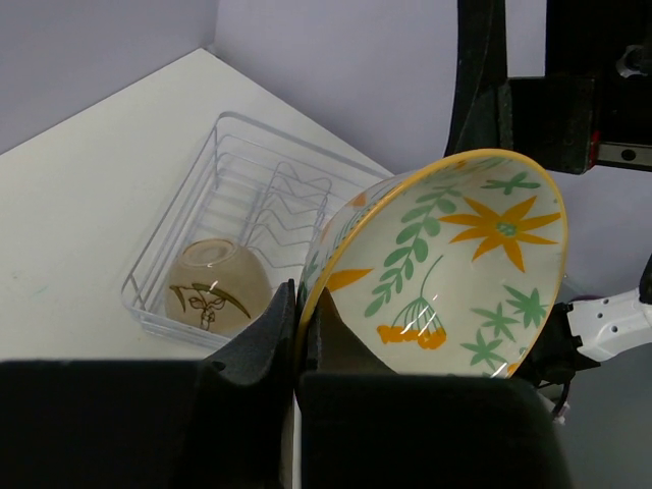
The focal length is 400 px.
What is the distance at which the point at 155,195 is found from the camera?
1.839 feet

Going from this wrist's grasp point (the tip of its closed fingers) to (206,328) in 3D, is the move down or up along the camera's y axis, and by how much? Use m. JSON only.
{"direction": "down", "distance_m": 0.063}

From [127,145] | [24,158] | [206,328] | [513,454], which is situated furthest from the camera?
[127,145]

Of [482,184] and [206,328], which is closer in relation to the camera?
[482,184]

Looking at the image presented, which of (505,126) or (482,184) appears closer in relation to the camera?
(482,184)

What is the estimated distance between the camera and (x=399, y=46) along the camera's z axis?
64.8 cm

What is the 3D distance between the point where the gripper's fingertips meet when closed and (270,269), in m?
0.421

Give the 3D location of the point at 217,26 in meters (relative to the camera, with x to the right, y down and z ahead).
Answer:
(-0.208, -0.428, 0.769)

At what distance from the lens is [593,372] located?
68.3cm

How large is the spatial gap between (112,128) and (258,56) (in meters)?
0.325

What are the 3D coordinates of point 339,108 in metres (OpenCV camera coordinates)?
(0.030, -0.270, 0.775)

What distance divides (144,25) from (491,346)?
669mm

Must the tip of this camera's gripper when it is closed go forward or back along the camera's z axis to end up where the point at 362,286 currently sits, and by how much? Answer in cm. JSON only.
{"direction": "forward", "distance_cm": 2.5}

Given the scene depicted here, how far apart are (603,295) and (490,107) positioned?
799mm

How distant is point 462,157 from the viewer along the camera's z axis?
0.400 feet

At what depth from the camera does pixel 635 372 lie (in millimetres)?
719

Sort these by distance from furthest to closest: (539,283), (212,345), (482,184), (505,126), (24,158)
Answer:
1. (24,158)
2. (212,345)
3. (505,126)
4. (539,283)
5. (482,184)

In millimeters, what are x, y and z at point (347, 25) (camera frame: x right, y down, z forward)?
(39, -370, 663)

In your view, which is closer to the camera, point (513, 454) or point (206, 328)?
point (513, 454)

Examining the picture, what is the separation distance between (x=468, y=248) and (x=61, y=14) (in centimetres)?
55.7

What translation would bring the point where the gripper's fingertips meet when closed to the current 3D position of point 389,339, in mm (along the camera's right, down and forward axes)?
(36, 25, 36)

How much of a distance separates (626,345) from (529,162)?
0.449 m

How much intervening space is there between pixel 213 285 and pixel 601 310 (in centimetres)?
45.0

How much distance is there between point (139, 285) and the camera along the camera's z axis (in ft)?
1.597

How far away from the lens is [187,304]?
0.389m

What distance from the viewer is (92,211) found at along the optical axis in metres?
0.514

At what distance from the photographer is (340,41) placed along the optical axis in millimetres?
685
